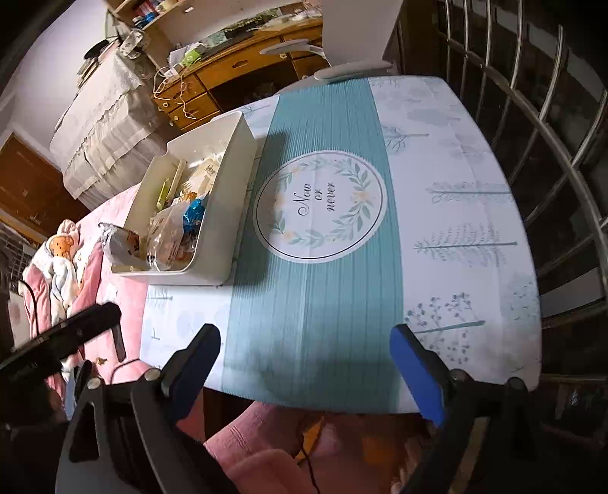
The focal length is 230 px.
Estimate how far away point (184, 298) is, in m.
0.35
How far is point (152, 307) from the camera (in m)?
0.37
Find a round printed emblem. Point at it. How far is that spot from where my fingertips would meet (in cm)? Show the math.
Where the fingertips would meet: at (307, 326), depth ≈ 12.9 cm
Round printed emblem: at (319, 207), depth ≈ 33.3 cm
Ahead = object depth - fingertip depth = 33.3 - 12.9 = 20.4 cm
Right of the fingertips ≈ 2.0 cm
Down from the fingertips ≈ -11.5 cm
Total distance = sqrt(ahead^2 + right^2 + down^2) = sqrt(20.4^2 + 2.0^2 + (-11.5)^2) = 23.5 cm
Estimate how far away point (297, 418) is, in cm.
40.4
